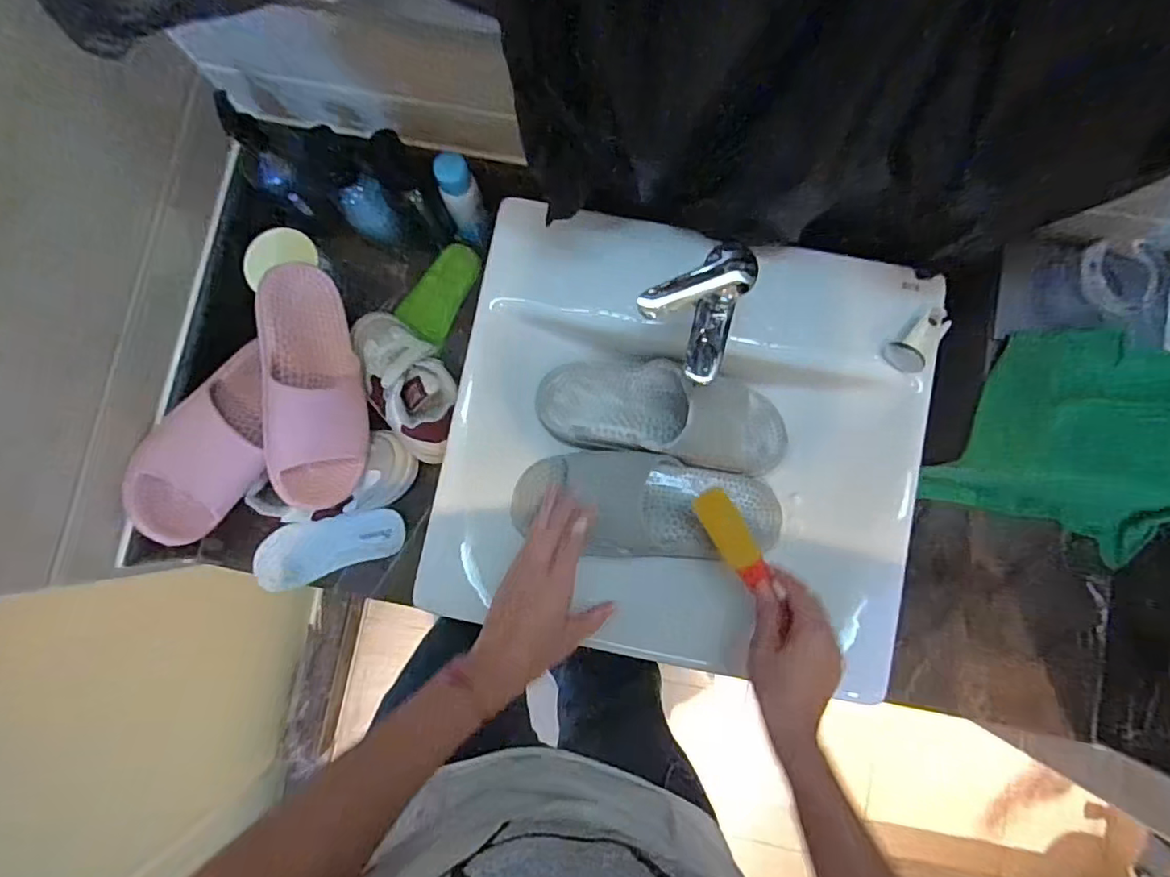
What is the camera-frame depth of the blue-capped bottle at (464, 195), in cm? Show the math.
Edges: (446, 151), (480, 249)
Real span parallel to the image plane ≈ 11.5 cm
Span in the image = √((480 - 446)² + (249 - 151)²) = 104 px
Focal length ≈ 580 px
Depth = focal length · real span / span in the image = 580 · 11.5 / 104 = 64.1 cm
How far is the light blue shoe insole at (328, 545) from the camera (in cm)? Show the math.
Edges: (252, 566), (405, 528)
Real span parallel to the image plane ≈ 18.4 cm
Span in the image = √((405 - 252)² + (566 - 528)²) = 158 px
Depth = focal length · real span / span in the image = 580 · 18.4 / 158 = 67.5 cm
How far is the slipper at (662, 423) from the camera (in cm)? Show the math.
Edges: (535, 393), (788, 436)
Real span parallel to the image plane ≈ 26.4 cm
Span in the image = √((788 - 535)² + (436 - 393)²) = 257 px
Depth = focal length · real span / span in the image = 580 · 26.4 / 257 = 59.6 cm
